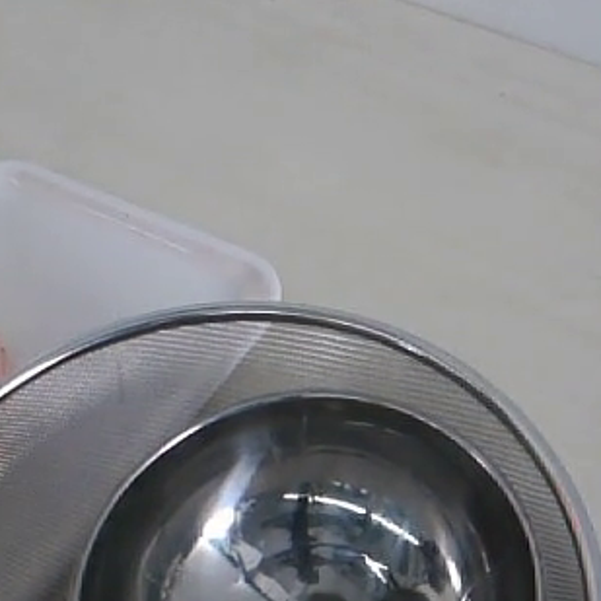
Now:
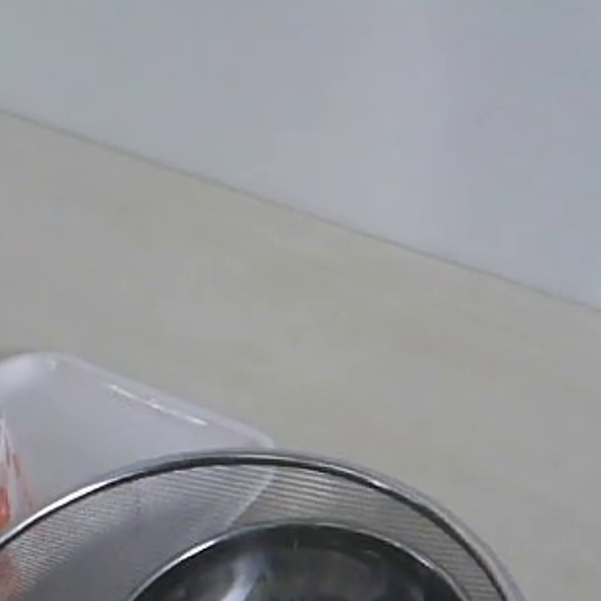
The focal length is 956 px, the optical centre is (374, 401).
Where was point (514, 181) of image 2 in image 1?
out of view
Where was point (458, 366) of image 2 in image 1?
[484, 162]
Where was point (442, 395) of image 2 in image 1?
[467, 200]
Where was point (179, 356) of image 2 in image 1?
[161, 159]
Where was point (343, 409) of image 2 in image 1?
[353, 221]
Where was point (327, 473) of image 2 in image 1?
[342, 330]
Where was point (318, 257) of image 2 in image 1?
[316, 24]
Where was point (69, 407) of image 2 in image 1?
[36, 230]
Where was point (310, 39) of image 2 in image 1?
out of view
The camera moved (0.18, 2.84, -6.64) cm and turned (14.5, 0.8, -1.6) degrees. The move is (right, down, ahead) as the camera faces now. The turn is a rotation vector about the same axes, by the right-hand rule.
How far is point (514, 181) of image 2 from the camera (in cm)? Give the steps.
In image 1: out of view, so can't triangulate
Estimated depth: about 61.8 cm
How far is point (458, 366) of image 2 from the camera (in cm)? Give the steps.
In image 1: (484, 162)
Lens distortion: small
Without the rotation = (484, 162) rotated by (-14.5, -0.8, 1.6) degrees = (470, 412)
Parallax in y = 412 - 366 = 46 px
Pixels from centre = 412 - 401 = 11 px
Depth = (focal length * move down - pixels from centre * move ahead) / parallax = (956 * 2.84 - 11 * (-6.64)) / 46 = (2715.04 - (-73.04)) / 46 = 2788.08 / 46 = 60.6 cm
